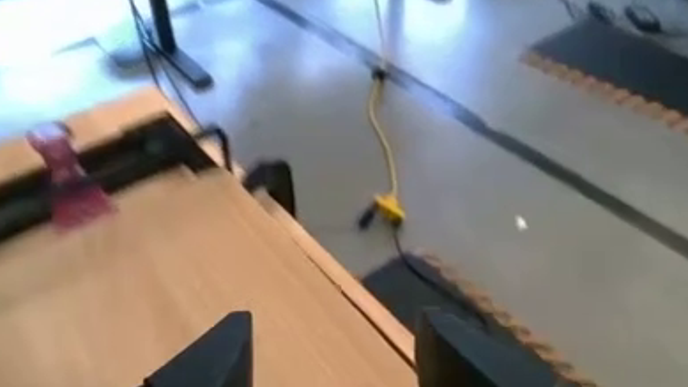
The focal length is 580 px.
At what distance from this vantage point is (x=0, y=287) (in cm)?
30.7

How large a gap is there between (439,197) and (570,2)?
5.184 feet

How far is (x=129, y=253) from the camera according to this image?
0.327m

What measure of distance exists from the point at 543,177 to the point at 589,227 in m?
0.245

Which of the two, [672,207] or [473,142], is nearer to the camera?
[672,207]

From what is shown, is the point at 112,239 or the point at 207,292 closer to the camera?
the point at 207,292

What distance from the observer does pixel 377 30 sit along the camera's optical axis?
9.013 ft

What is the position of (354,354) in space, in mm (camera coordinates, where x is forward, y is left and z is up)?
(277, -5, -79)

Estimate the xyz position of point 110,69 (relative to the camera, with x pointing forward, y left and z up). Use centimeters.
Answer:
(245.6, 102.3, 54.2)

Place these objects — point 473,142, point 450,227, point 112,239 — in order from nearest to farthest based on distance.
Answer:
point 112,239 < point 450,227 < point 473,142

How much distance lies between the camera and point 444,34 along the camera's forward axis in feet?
8.851

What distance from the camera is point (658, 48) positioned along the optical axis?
2.562 m

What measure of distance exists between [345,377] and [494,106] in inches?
82.87

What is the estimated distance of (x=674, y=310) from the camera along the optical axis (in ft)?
5.084

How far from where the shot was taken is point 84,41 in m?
2.666

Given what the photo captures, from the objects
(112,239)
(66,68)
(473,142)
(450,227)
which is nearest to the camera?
(112,239)

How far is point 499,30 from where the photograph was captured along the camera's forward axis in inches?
106.72

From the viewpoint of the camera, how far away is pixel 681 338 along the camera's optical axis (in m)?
1.484

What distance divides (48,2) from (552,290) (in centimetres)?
288.2

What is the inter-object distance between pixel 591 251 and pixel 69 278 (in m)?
1.636

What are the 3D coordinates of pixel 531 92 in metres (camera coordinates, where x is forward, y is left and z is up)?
(2.325, -0.711, 0.382)

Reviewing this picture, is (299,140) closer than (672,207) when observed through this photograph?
No

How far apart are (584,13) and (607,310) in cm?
174.8
